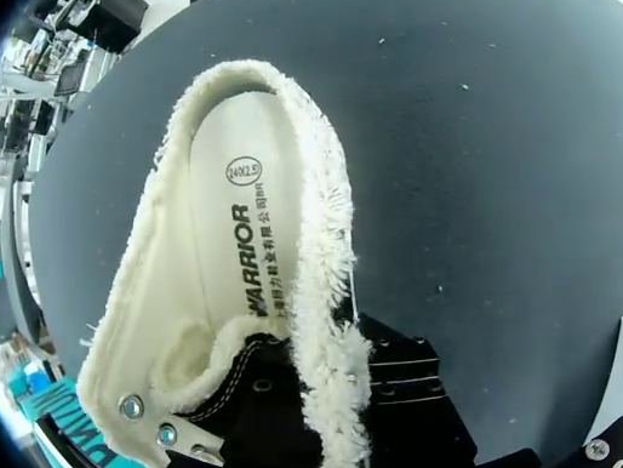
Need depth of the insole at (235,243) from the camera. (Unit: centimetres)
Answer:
about 10.1 centimetres
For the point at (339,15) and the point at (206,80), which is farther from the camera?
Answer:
the point at (339,15)
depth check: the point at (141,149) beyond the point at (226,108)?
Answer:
yes
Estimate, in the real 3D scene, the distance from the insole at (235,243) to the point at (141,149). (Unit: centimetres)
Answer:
about 12.5 centimetres
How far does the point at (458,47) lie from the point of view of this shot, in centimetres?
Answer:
about 9.9 centimetres
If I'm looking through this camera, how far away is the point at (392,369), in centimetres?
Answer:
about 7.3 centimetres
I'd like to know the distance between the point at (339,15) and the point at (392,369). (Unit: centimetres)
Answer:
about 18.2 centimetres
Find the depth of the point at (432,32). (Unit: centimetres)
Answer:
about 10.1 centimetres
